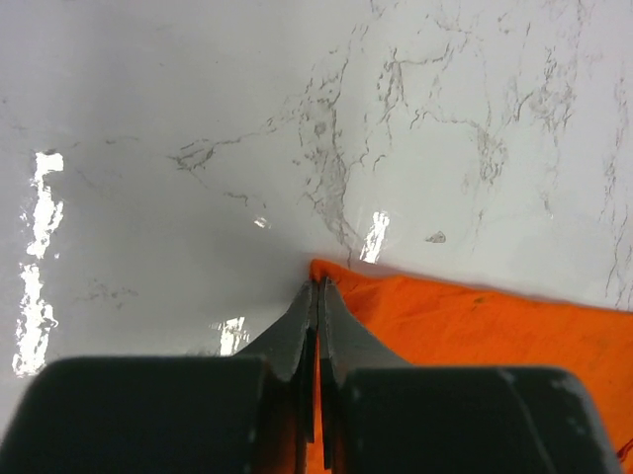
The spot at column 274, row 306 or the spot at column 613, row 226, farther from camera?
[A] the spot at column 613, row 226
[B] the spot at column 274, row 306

A

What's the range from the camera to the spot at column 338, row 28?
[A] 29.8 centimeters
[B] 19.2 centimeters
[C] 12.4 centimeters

C

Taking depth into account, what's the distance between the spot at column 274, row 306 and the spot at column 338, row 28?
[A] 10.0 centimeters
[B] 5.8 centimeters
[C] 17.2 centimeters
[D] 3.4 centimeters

A

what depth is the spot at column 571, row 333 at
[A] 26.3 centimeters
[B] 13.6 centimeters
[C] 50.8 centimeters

A

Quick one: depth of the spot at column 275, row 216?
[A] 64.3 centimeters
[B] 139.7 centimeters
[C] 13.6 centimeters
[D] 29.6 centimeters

C

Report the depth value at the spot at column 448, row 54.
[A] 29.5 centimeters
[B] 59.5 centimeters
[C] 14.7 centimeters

C

